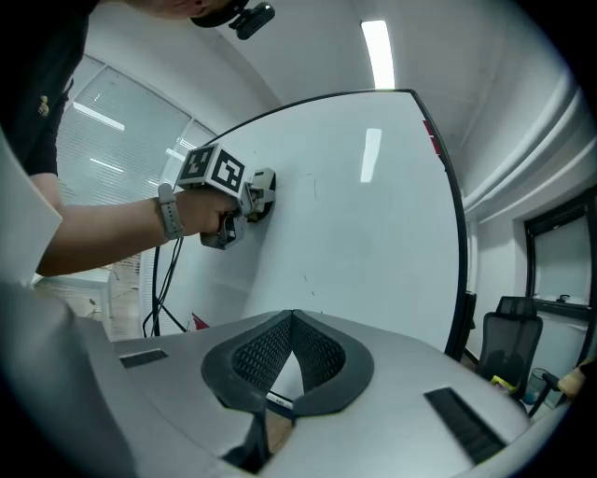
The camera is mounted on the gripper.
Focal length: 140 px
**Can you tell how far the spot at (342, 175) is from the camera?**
27.3 cm.

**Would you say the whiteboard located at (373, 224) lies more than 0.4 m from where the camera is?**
No.

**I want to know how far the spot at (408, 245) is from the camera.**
20.7 cm.

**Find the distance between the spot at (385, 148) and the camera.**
24.2 cm.

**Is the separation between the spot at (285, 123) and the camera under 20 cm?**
No.

